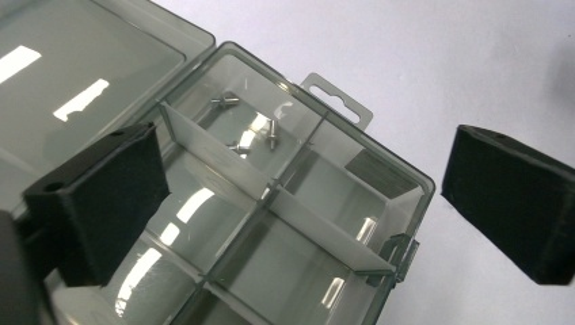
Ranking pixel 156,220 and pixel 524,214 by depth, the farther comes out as pixel 156,220.
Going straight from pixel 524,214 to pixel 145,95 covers eighteen centimetres.
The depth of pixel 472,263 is eighteen centimetres.
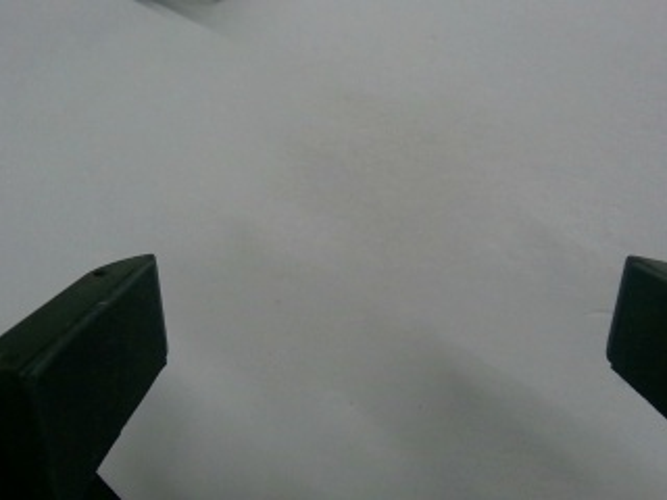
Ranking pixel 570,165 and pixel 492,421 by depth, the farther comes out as pixel 570,165.
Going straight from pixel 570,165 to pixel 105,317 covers sixteen centimetres.
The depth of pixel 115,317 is seven centimetres.
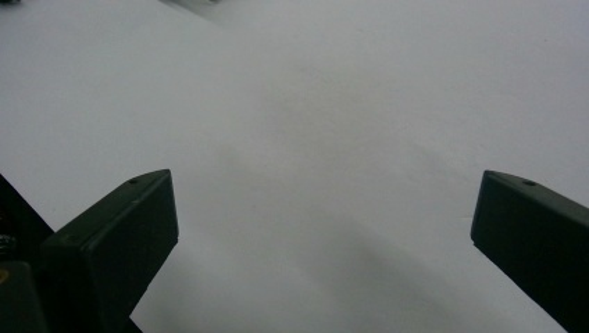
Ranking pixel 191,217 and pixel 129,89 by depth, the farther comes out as pixel 129,89.
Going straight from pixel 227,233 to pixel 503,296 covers twelve centimetres.
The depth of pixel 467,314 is twelve centimetres.
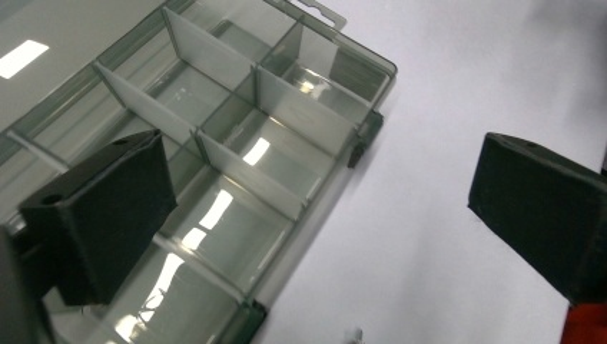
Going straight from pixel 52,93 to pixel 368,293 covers nineteen centimetres.
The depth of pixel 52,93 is fourteen centimetres.
